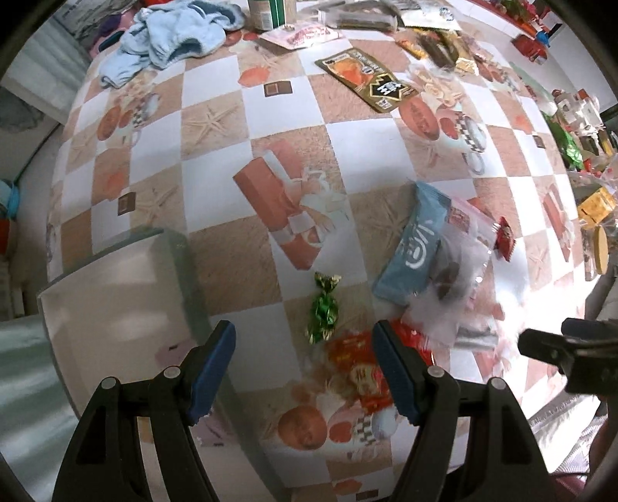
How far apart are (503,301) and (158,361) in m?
0.31

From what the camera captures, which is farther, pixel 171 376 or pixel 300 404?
pixel 300 404

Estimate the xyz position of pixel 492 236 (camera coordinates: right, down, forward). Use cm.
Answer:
(15.4, -2.2, 15.0)

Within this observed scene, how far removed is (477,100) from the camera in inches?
6.76

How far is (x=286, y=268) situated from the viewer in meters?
0.17

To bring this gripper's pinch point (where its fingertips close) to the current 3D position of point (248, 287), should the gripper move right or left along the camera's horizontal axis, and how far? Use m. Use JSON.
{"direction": "left", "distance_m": 0.038}

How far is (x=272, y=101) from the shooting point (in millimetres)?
170

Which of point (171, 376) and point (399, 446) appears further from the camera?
point (399, 446)

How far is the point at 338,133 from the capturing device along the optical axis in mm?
169

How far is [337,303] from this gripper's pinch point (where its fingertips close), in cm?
4.2

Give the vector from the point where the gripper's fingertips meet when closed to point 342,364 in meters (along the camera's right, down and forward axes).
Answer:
(0.027, 0.037, 0.027)

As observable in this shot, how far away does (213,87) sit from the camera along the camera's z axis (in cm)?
17.2

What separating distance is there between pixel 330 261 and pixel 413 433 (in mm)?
177

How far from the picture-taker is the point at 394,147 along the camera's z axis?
0.17 m

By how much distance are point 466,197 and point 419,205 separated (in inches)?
2.34

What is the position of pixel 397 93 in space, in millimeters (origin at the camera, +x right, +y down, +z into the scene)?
(85, -155, 165)

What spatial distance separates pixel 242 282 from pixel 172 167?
11.7cm

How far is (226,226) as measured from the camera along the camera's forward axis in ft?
0.55

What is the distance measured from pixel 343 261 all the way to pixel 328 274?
14 millimetres

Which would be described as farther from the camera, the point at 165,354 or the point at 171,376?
the point at 165,354

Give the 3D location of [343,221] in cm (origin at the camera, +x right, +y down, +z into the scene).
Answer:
(2.8, -3.0, 16.7)

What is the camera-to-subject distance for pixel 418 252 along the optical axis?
0.15m

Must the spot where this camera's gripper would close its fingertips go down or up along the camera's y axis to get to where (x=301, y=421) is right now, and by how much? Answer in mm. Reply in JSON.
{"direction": "down", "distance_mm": 92}

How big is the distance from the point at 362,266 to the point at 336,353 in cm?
6.5

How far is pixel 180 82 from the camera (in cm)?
17.2
